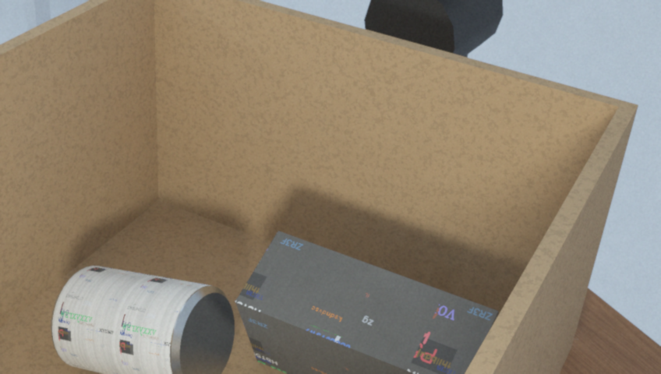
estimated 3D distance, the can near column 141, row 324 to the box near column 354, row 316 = 0.141 metres
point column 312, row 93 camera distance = 0.784 metres
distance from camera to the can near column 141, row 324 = 0.661 metres
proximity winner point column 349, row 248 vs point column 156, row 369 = Point column 156, row 369
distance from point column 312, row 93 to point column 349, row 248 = 0.140 metres
